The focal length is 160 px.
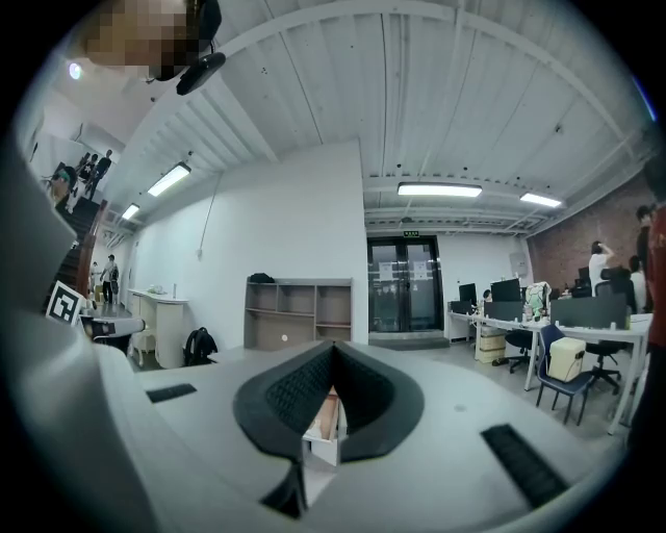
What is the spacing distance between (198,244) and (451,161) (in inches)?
135.83

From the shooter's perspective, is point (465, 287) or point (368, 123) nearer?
point (368, 123)

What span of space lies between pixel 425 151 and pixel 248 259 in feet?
7.730

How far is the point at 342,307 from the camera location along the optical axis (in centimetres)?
113.7

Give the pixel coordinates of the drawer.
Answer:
(325, 429)

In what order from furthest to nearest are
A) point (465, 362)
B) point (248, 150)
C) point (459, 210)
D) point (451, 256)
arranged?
point (451, 256) > point (459, 210) > point (465, 362) > point (248, 150)

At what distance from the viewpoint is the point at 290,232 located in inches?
53.22

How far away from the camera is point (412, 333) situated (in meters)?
3.124

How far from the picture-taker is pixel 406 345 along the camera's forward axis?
2950 mm

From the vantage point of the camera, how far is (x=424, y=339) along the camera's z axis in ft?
9.786

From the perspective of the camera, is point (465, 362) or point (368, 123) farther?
point (465, 362)

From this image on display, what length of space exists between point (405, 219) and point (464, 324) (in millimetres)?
2810

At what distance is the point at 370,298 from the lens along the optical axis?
3578mm

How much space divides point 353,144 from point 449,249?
3.311m

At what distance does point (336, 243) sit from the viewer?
4.104ft

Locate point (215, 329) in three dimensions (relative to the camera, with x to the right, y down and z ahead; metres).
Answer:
(-1.222, 0.694, 1.315)

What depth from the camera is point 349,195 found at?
1.321 m

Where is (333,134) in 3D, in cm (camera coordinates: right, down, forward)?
(-0.7, -140.0, 143.4)
